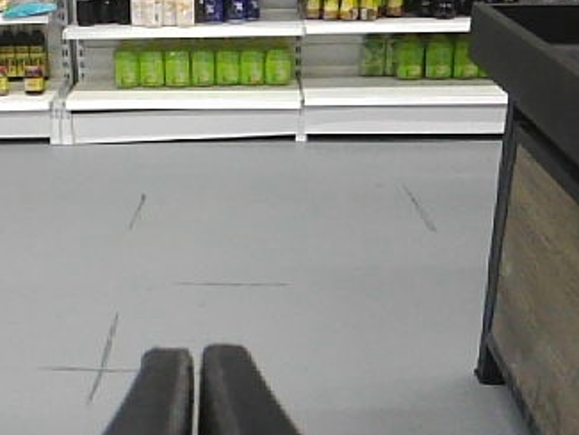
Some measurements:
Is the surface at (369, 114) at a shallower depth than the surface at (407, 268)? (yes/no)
No.
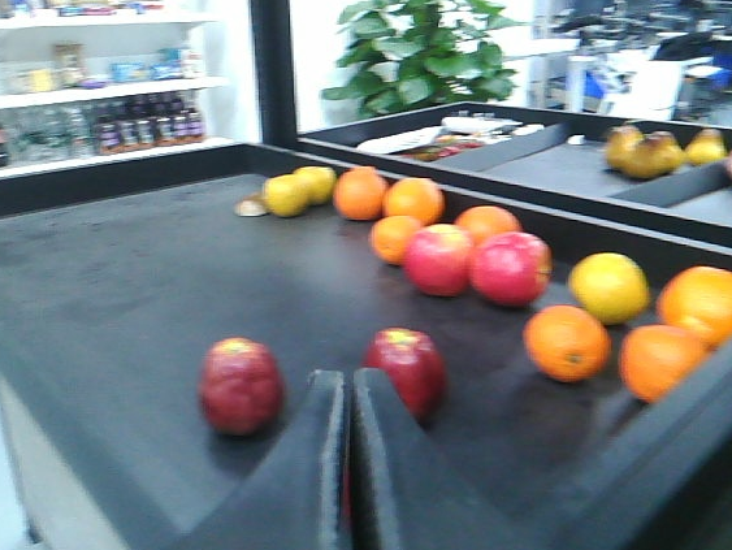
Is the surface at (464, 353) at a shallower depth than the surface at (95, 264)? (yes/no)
Yes.
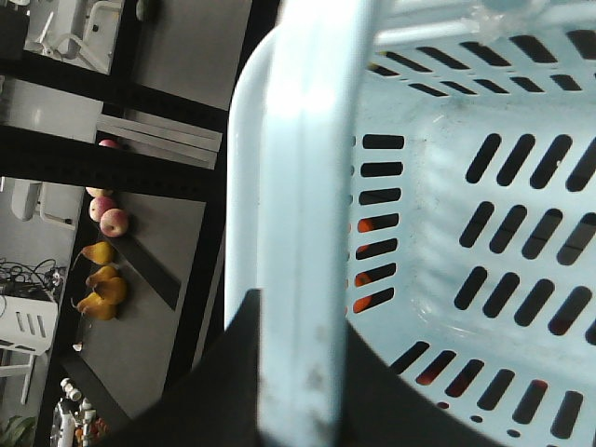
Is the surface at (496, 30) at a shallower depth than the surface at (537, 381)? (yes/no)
Yes.
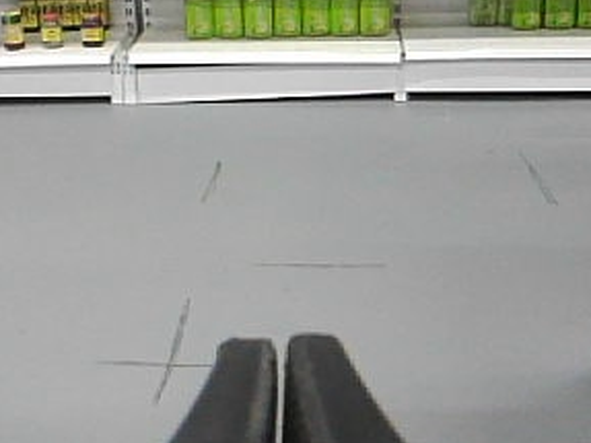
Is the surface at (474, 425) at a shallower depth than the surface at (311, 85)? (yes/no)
Yes.
